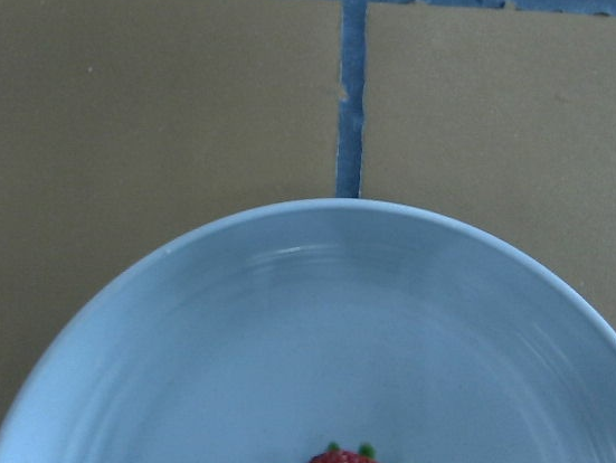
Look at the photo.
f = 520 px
Q: How far back from the lens is pixel x=348, y=404? Tell me briefly.
A: Around 19.0 centimetres.
Q: Are the camera and pixel x=282, y=321 separated by more than 43 centimetres?
A: no
Q: How far does the camera sit from pixel x=278, y=349? Tell me briefly.
A: Around 19.2 centimetres.
